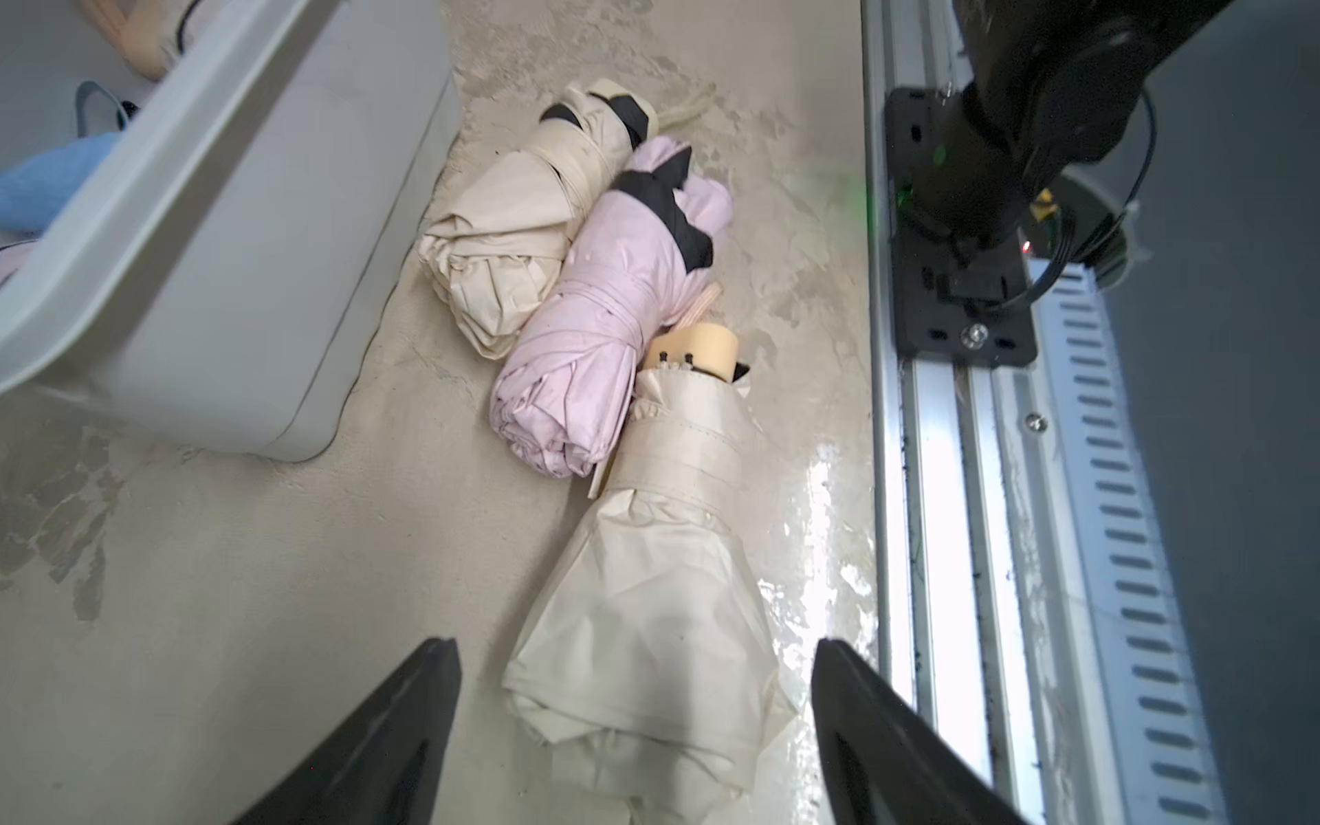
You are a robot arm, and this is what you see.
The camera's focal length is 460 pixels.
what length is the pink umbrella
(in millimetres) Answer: about 160 mm
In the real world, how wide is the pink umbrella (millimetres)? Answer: about 52 mm
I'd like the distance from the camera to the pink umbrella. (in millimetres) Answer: about 218 mm
